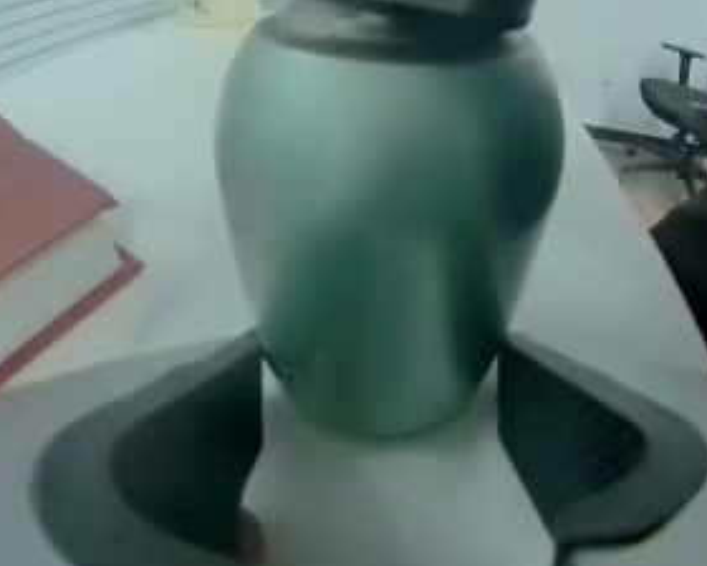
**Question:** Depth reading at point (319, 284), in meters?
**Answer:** approximately 0.069 m

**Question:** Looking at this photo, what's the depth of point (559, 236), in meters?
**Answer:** approximately 0.170 m

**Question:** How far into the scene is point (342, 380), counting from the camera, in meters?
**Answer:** approximately 0.091 m

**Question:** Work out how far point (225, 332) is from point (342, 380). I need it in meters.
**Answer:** approximately 0.068 m

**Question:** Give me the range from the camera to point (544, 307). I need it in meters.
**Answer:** approximately 0.144 m

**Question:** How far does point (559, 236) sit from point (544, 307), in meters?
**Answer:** approximately 0.047 m

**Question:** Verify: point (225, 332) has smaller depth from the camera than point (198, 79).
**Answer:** yes

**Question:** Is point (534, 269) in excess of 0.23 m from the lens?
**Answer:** no

